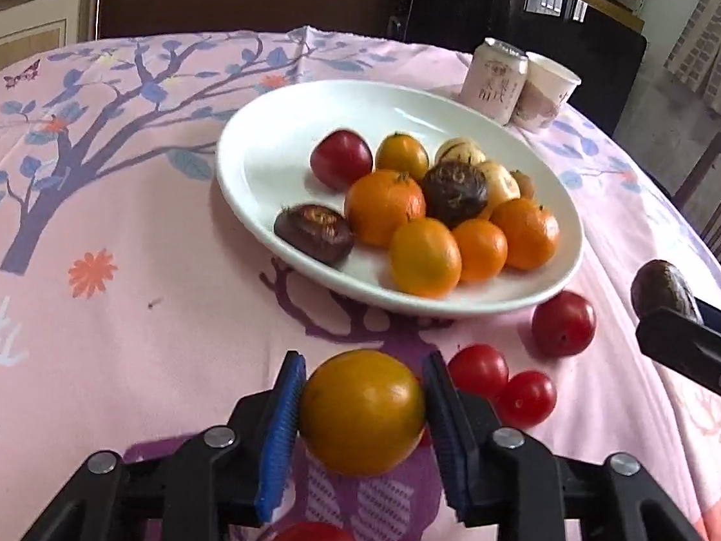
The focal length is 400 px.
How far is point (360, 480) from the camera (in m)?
0.148
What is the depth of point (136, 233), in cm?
20.7
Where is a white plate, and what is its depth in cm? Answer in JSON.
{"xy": [265, 144], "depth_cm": 26.5}
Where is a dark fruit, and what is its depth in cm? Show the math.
Position in the image: (319, 232)
Edges: (280, 211), (351, 248)
Size in pixels = sqrt((351 - 280)^2 + (248 - 211)^2) = 80 px
True size ≈ 4.1 cm
Distance from the camera = focal length * true size / size in pixels = 400 * 4.1 / 80 = 20.5 cm
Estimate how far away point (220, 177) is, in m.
0.201
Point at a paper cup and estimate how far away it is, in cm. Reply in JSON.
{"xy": [552, 83], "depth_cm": 37.2}
